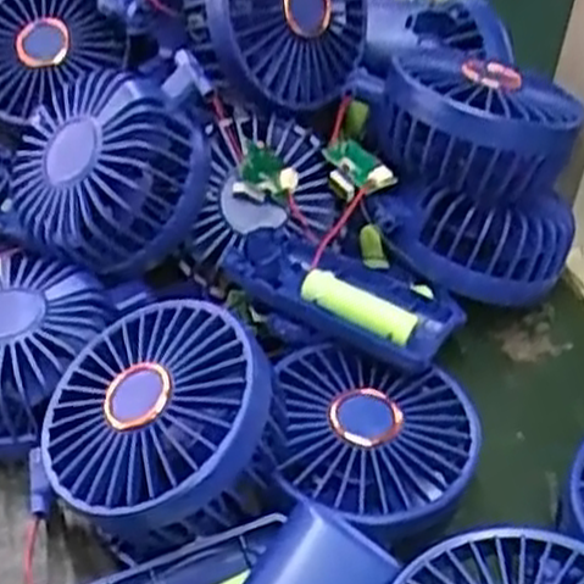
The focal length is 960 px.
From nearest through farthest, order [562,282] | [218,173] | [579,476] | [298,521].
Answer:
[298,521], [579,476], [218,173], [562,282]

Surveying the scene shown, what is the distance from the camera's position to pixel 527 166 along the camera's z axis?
427mm

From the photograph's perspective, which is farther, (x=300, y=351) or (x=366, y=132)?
(x=366, y=132)

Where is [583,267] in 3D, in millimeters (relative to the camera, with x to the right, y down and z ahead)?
(153, -12, 515)

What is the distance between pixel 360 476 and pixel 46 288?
5.89 inches

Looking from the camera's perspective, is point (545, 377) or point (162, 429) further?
point (545, 377)

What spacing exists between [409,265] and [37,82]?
227 mm

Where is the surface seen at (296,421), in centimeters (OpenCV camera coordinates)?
(0.2, 5.0, 36.7)

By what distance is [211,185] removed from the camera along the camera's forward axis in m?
0.432

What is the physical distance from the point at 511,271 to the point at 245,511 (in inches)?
7.11

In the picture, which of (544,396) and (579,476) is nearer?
(579,476)

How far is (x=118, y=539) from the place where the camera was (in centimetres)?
35.8

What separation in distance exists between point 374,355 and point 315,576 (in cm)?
10.5

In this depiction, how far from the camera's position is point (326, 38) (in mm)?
475

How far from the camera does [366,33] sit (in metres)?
0.480

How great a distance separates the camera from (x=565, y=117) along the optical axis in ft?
1.393

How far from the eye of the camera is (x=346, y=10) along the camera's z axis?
48.7cm

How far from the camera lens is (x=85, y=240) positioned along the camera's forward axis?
15.85 inches

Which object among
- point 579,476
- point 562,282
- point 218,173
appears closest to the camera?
point 579,476

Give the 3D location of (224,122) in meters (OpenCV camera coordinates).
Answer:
(-0.032, -0.081, 0.466)

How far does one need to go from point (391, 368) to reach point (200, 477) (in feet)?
0.348

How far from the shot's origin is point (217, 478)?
0.313 meters

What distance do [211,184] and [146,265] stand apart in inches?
1.81
